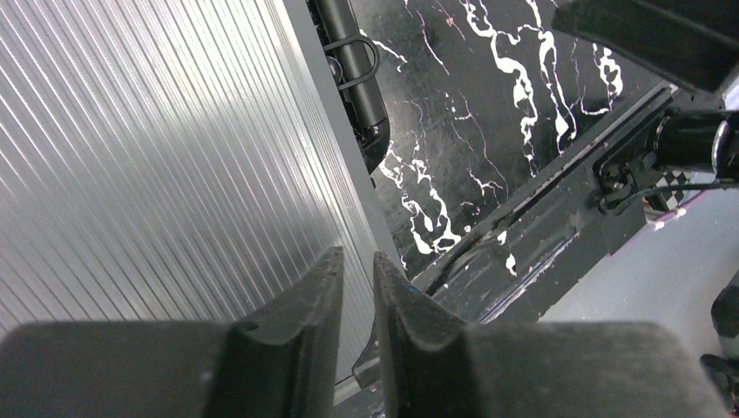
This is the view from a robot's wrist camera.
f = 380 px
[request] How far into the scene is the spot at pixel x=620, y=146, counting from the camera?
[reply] About 15.2 inches
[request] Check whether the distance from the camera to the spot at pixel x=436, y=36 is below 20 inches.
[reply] Yes
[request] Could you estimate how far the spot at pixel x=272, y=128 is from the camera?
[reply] About 5.6 inches
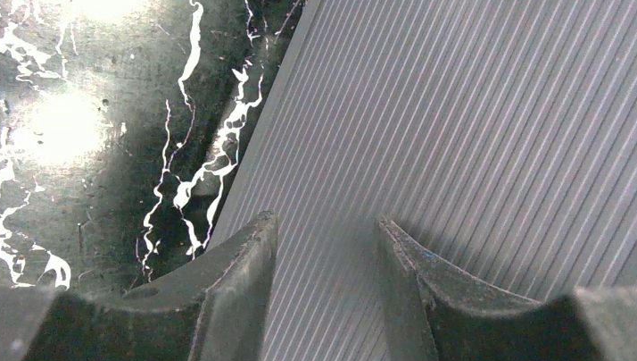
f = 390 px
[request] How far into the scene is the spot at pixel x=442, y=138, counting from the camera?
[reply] About 6.0 inches
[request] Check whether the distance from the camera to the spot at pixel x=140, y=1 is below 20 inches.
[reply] Yes
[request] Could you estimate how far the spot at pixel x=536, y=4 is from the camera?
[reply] About 5.5 inches
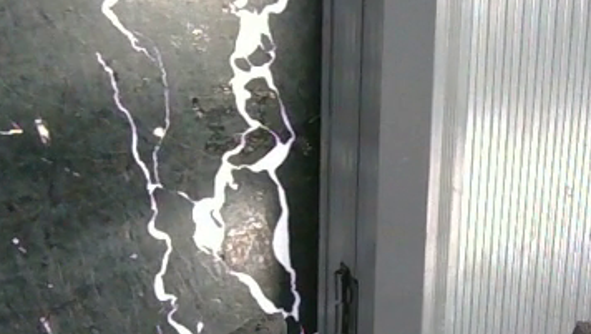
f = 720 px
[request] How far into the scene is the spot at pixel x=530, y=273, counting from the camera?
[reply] About 7.9 inches
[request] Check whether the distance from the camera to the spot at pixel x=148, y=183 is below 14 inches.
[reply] Yes
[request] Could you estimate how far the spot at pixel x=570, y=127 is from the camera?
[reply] About 7.7 inches
